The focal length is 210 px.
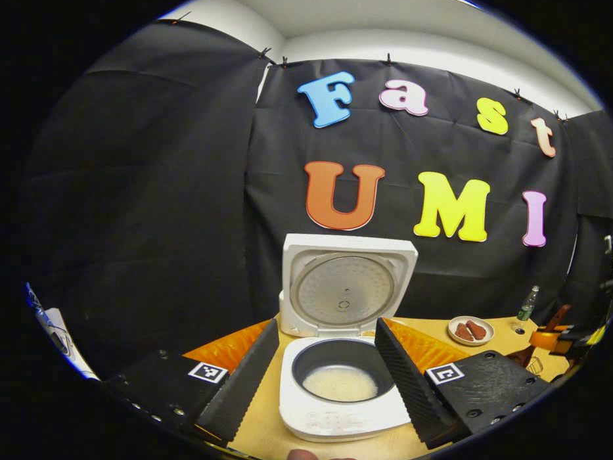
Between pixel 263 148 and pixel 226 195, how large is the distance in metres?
0.271

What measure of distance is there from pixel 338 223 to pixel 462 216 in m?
0.504

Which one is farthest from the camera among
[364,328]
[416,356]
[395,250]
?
[364,328]

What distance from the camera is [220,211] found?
0.756 meters

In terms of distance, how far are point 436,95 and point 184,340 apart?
158.2 centimetres

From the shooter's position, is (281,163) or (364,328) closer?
(364,328)

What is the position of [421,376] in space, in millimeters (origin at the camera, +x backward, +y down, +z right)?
(-59, 73, 47)

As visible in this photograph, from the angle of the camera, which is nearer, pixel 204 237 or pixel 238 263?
pixel 204 237

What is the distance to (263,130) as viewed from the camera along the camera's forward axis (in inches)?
31.80

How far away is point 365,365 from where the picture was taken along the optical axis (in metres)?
0.364

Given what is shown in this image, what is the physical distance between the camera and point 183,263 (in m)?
0.650

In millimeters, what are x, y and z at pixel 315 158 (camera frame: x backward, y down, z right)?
(-802, -330, 28)

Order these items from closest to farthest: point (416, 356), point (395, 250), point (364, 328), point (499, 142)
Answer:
point (416, 356) < point (395, 250) < point (364, 328) < point (499, 142)

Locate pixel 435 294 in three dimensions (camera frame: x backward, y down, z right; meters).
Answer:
(-0.694, 0.299, 0.516)

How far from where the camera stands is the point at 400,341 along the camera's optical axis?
9.9 cm

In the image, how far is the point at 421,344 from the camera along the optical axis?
0.091 meters

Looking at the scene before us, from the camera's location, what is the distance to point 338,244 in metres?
0.315

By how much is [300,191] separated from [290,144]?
0.237 metres

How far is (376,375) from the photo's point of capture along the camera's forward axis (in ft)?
1.090

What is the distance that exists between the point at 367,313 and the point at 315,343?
0.128m

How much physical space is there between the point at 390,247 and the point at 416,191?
20.74 inches

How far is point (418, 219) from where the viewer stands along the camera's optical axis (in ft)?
2.352
